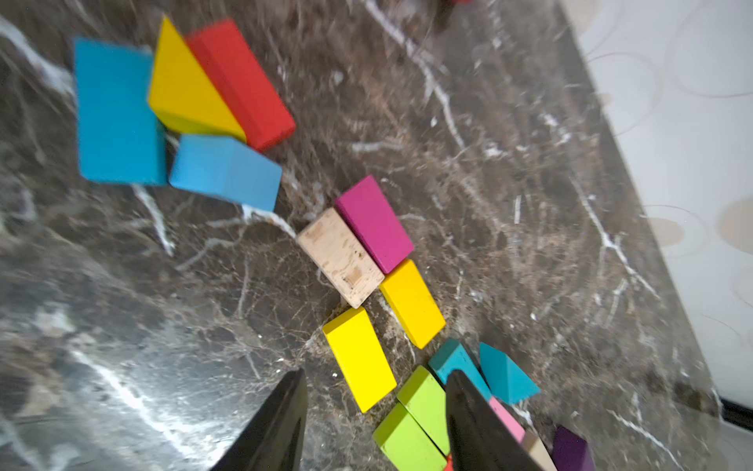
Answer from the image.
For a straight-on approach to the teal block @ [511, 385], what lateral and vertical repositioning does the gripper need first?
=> Right 0.114 m / down 0.113 m
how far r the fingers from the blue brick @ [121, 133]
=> Around 0.157 m
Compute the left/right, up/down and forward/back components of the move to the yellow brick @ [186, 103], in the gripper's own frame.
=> Left 0.089 m / up 0.084 m / forward 0.076 m
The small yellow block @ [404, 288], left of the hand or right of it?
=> Right
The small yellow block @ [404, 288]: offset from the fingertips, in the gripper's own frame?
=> Right 0.023 m / down 0.032 m / forward 0.094 m
